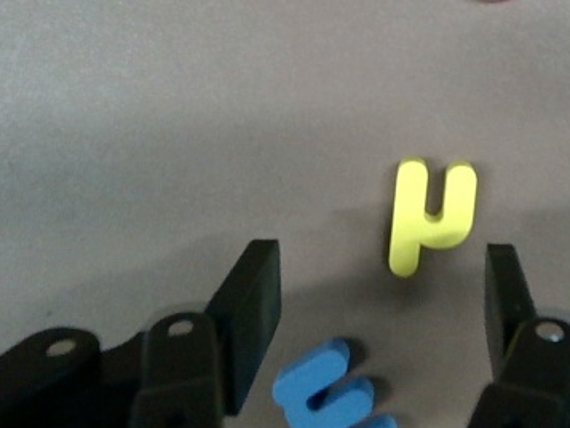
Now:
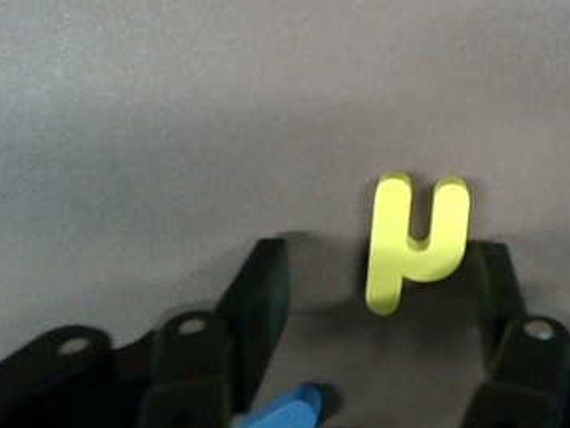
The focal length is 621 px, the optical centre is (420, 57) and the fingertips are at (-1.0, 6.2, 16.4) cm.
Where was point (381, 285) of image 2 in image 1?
[402, 252]
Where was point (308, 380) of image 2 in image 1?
[338, 335]
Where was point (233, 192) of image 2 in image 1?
[275, 175]
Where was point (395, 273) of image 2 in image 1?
[413, 242]
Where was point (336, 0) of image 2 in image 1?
[362, 12]
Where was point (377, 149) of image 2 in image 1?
[398, 137]
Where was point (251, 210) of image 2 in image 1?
[289, 190]
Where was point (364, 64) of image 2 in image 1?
[387, 66]
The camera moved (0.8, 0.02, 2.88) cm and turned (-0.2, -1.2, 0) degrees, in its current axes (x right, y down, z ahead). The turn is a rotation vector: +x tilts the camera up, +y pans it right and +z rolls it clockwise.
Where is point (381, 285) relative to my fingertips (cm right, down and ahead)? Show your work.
In image 1: (402, 252)
Lens distortion: small
With the camera's turn undone = (402, 252) rotated by (0.2, 1.2, 0) degrees = (415, 250)
Parallax in y = 250 − 285 = -35 px
Pixels from centre = 250 − 57 = 193 px
Depth = (focal length × move down − pixels from centre × move ahead) ÷ parallax = (621 × 0.02 − 193 × 2.88) ÷ (-35) = (12.42 − 555.84) ÷ (-35) = -543.42 ÷ (-35) = 15.5 cm
Right of the camera = (x − centre x) × depth ÷ focal length = (381 − 420) × 15.5 ÷ 621 = -1.0 cm
Down from the camera = (y − centre y) × depth ÷ focal length = (285 − 57) × 15.5 ÷ 621 = 5.7 cm
Offset = (right, down, depth) − fingertips = (-1.0, 5.7, 15.5) − (-1.0, 6.2, 16.4) = (0.0, -0.5, -0.9) cm
Would the fingertips close on that exact spot? yes
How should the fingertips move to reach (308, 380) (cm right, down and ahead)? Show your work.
In image 1: (338, 335)
Lens distortion: small
With the camera's turn undone = (338, 335) rotated by (0.2, 1.2, 0) degrees = (351, 332)
Parallax in y = 332 − 380 = -48 px
Pixels from centre = 332 − 57 = 275 px
Depth = (focal length × move down − pixels from centre × move ahead) ÷ parallax = (621 × 0.02 − 275 × 2.88) ÷ (-48) = (12.42 − 792) ÷ (-48) = -779.58 ÷ (-48) = 16.2 cm
Right of the camera = (x − centre x) × depth ÷ focal length = (308 − 420) × 16.2 ÷ 621 = -2.9 cm
Down from the camera = (y − centre y) × depth ÷ focal length = (380 − 57) × 16.2 ÷ 621 = 8.4 cm
Offset = (right, down, depth) − fingertips = (-2.9, 8.4, 16.2) − (-1.0, 6.2, 16.4) = (-1.9, 2.2, -0.2) cm
Would the fingertips close on that exact spot? no
